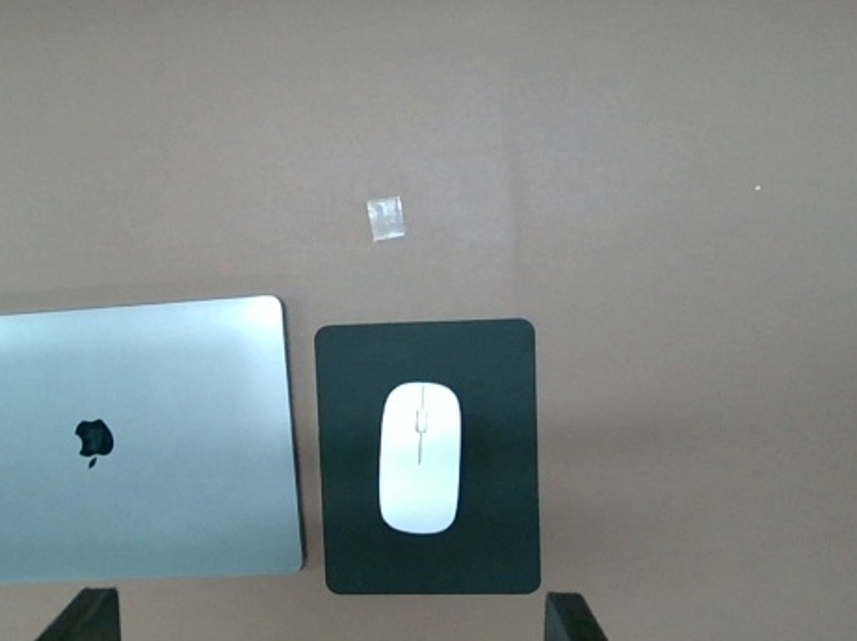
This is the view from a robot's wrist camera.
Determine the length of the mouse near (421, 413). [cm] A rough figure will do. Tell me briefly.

I make the mouse near (421, 413) about 11 centimetres.

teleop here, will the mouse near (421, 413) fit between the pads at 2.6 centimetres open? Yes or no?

No.

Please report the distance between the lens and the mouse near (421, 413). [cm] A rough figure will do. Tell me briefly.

Maybe 52 centimetres.

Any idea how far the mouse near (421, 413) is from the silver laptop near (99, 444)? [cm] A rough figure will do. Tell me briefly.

I get 25 centimetres.

